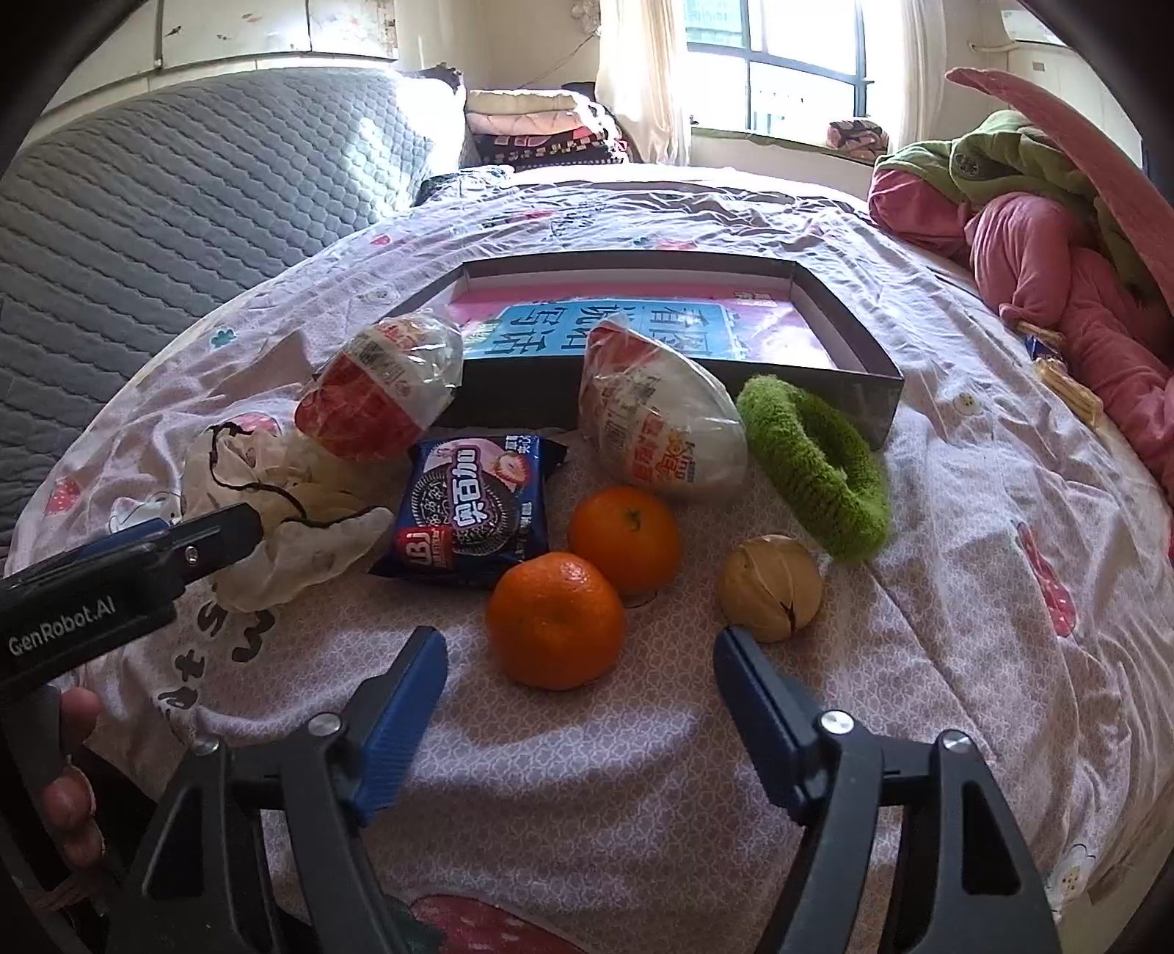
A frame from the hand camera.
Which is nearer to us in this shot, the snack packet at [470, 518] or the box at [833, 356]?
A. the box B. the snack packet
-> B
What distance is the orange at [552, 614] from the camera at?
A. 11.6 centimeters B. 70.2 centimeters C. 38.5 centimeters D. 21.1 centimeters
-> A
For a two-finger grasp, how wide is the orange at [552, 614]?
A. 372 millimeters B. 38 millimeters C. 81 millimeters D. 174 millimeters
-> B
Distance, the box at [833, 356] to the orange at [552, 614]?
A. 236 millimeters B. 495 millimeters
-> A
